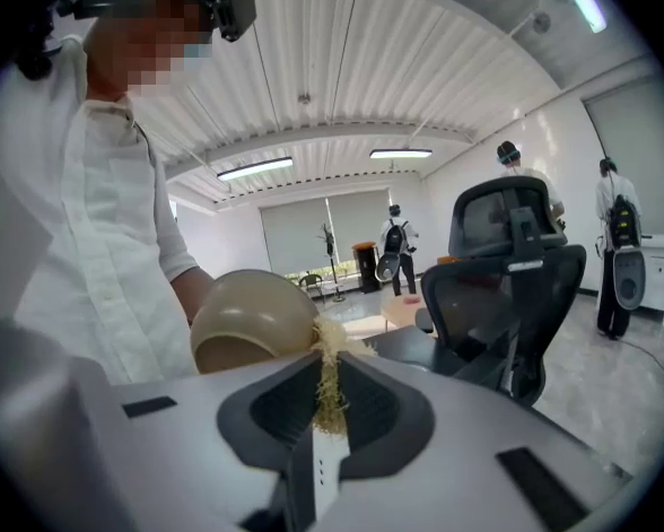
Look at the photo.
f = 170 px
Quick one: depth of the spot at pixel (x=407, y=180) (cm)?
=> The camera is 395.4 centimetres from the spot at pixel (x=407, y=180).
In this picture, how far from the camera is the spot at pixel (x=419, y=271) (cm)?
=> The camera is 411.8 centimetres from the spot at pixel (x=419, y=271).
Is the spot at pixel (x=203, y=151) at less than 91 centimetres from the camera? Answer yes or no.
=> no
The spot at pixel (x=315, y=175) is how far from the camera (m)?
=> It's 3.554 metres away.
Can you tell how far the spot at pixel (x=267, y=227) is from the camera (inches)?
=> It's 150.8 inches away.
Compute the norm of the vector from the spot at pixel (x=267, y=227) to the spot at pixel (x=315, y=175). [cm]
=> Roughly 163.7 centimetres.
